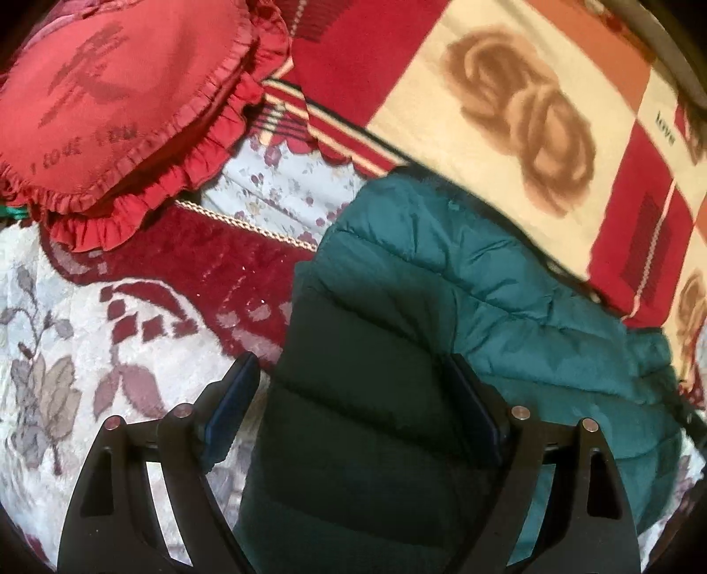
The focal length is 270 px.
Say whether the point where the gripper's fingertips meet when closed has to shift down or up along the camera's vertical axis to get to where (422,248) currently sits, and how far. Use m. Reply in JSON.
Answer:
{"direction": "up", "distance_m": 0.056}

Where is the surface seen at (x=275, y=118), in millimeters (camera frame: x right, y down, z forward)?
(-72, -168, 222)

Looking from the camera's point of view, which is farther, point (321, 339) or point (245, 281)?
point (245, 281)

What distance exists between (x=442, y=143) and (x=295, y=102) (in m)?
0.145

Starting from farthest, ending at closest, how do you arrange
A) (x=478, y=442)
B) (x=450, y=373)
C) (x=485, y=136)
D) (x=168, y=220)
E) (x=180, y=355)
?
(x=168, y=220) → (x=485, y=136) → (x=180, y=355) → (x=450, y=373) → (x=478, y=442)

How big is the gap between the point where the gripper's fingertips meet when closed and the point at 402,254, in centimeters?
6.0

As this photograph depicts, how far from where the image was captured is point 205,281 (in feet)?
0.717

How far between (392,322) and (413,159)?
0.533ft

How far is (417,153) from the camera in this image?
0.213 m

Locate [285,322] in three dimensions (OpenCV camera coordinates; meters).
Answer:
(-0.049, 0.025, 0.204)

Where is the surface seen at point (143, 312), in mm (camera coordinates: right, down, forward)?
(-176, 19, 184)

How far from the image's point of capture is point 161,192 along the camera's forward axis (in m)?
0.218

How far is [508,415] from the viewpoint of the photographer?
70 millimetres

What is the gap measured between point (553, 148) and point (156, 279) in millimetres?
411

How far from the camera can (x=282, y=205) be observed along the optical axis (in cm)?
25.3

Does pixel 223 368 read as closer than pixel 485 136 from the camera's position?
Yes

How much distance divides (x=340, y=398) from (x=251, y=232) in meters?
0.208

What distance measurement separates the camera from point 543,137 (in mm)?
192

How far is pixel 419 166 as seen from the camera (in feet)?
0.708

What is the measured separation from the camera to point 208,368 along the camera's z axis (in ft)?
0.539

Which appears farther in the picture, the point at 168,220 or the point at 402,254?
the point at 168,220

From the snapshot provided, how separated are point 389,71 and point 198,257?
0.251 meters

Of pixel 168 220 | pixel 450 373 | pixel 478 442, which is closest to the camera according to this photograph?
pixel 478 442

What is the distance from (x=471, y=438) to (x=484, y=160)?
229 mm

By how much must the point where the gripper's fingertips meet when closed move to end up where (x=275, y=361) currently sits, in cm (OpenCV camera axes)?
(-5.1, 1.4, 4.7)

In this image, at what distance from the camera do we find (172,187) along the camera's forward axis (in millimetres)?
222

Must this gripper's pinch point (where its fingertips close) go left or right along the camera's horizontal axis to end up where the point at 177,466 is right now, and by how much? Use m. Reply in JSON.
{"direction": "left", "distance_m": 0.043}
